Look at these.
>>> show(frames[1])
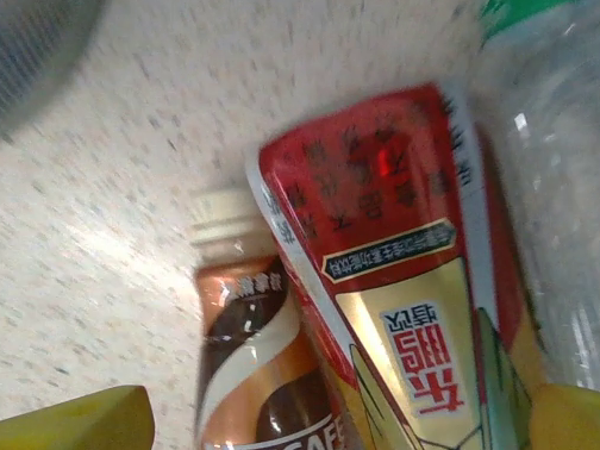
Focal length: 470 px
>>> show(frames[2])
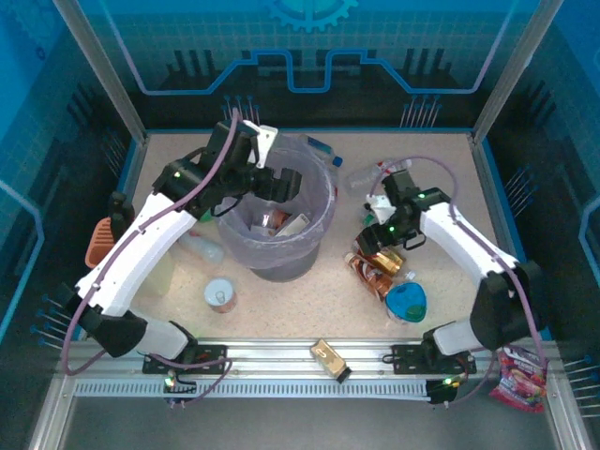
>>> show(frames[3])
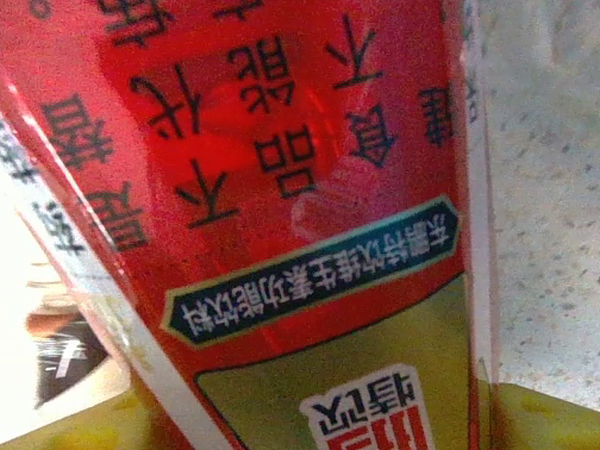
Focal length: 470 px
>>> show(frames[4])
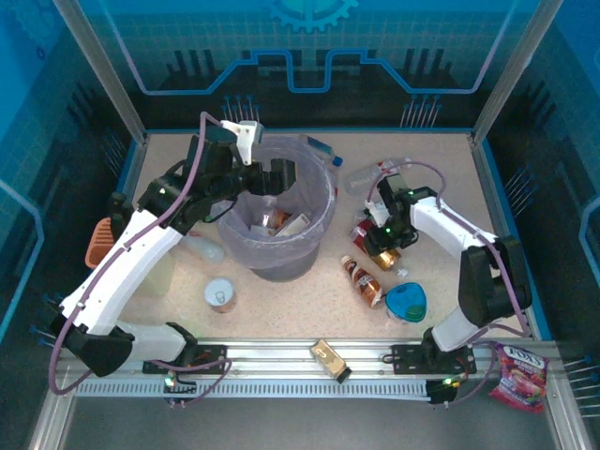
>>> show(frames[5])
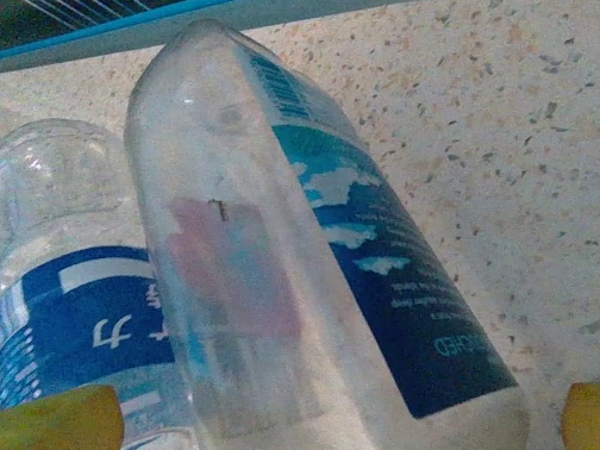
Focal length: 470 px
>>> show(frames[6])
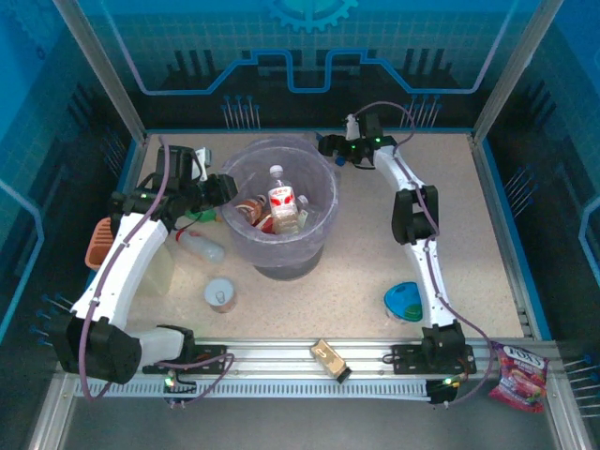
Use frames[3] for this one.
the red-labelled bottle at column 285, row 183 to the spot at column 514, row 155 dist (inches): 4.0
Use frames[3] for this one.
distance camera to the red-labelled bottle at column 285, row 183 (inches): 2.2
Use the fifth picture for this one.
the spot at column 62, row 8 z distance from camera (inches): 13.4
